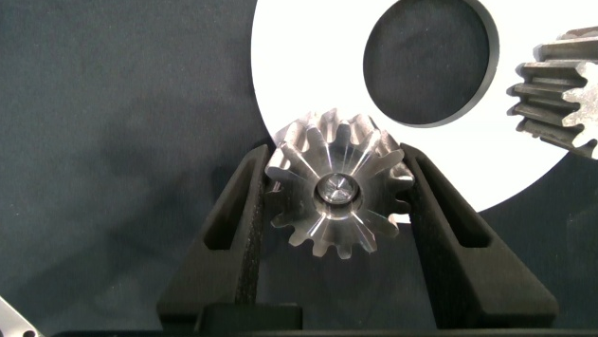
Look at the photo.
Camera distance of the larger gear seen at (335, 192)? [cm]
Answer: 10.5 cm
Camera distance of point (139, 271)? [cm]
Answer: 16.9 cm
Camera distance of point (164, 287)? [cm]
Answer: 17.1 cm
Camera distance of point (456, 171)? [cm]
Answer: 12.9 cm
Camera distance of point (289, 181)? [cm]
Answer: 10.2 cm
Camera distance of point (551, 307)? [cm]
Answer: 6.2 cm
